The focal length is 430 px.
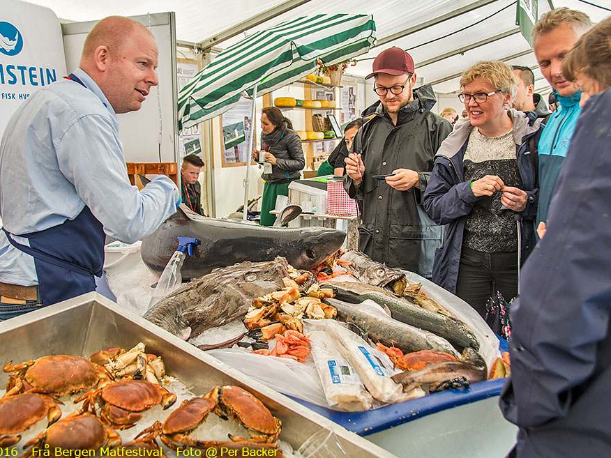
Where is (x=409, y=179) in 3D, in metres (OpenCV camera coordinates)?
(0.67, -0.32, 2.81)

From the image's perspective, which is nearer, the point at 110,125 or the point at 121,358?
the point at 121,358

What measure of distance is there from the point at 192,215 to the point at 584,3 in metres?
7.47

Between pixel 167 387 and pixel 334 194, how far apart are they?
12.1 feet

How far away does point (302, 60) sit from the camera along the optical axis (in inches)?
158

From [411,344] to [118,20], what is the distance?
5.64 ft

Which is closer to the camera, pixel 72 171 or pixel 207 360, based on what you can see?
pixel 207 360

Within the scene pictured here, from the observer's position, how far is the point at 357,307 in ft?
5.83

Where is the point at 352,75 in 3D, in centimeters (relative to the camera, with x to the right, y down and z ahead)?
(114, -373, 1061)

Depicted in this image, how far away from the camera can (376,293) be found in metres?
1.91

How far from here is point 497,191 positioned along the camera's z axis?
96.3 inches

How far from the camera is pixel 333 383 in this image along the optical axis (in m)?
1.26

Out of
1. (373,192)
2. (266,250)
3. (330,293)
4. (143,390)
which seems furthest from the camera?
(373,192)

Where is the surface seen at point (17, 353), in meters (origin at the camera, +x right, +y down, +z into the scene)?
(-0.78, 0.34, 1.16)

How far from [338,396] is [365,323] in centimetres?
48

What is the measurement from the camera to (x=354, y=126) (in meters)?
4.99

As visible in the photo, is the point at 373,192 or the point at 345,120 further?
the point at 345,120

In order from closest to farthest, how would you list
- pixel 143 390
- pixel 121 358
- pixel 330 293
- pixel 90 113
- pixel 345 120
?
pixel 143 390
pixel 121 358
pixel 90 113
pixel 330 293
pixel 345 120

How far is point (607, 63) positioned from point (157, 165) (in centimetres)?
338

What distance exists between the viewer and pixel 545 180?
6.97 ft

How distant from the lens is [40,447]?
0.77m

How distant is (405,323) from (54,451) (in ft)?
4.10

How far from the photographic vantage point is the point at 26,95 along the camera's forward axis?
11.6ft
